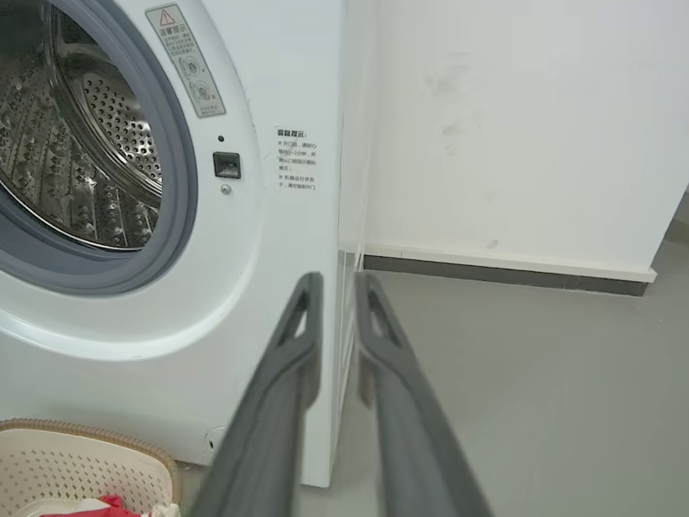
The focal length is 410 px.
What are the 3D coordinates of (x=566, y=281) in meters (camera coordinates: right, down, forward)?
(0.537, 0.055, 1.019)

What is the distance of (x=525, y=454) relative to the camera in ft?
2.164

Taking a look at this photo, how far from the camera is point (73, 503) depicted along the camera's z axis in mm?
548

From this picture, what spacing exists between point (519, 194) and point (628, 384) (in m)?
0.435

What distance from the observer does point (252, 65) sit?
288mm

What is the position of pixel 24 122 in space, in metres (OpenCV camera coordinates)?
(-0.476, -0.202, 0.591)

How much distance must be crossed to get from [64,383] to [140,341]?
15.1 cm

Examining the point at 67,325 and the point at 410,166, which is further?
the point at 410,166

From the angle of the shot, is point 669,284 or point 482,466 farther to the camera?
point 669,284

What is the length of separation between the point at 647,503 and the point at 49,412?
0.879m

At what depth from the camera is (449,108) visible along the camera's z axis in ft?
2.843

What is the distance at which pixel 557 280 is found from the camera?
102.0 cm

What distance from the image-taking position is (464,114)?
0.868m

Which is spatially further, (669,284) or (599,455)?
(669,284)

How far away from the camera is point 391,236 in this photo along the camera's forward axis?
3.415 ft

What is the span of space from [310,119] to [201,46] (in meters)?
0.098

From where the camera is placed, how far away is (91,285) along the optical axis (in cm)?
45.2

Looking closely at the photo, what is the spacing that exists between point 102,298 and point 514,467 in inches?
24.91

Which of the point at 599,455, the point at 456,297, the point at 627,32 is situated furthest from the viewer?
the point at 456,297

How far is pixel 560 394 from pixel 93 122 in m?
0.984

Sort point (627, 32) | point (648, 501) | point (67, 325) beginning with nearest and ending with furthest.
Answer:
point (67, 325) < point (648, 501) < point (627, 32)

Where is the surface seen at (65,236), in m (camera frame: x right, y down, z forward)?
(-0.372, -0.030, 0.535)

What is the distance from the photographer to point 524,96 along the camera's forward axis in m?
0.835
